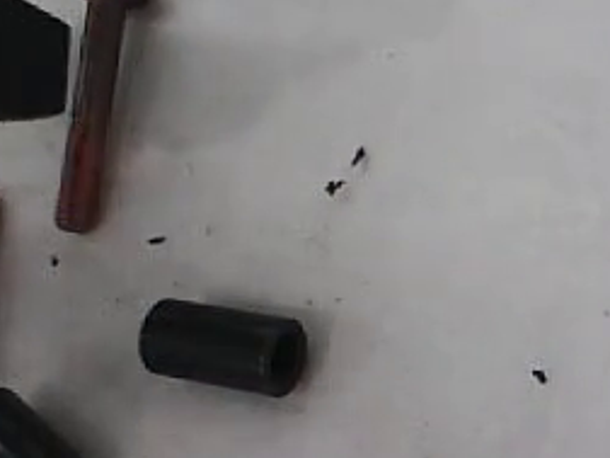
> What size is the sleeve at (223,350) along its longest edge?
Around 39 millimetres, longest side.
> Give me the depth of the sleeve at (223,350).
It's about 265 millimetres away.
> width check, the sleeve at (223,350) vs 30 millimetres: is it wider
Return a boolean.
False
